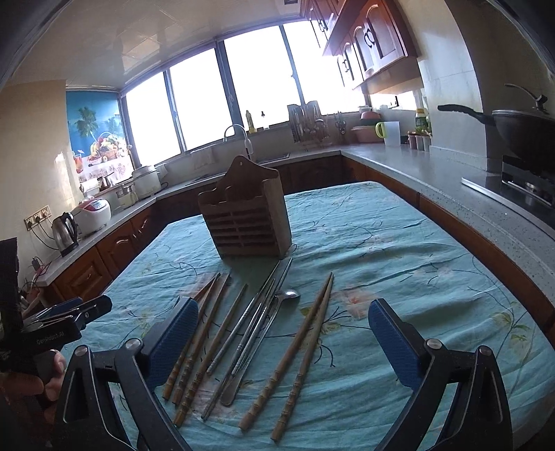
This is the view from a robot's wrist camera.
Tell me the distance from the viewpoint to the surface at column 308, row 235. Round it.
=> 0.43 m
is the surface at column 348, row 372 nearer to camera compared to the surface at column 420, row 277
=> yes
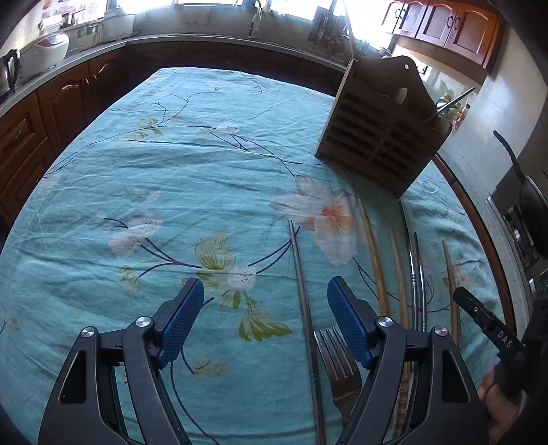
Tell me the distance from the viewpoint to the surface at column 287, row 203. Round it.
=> 0.19 m
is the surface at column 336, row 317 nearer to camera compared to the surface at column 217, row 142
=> yes
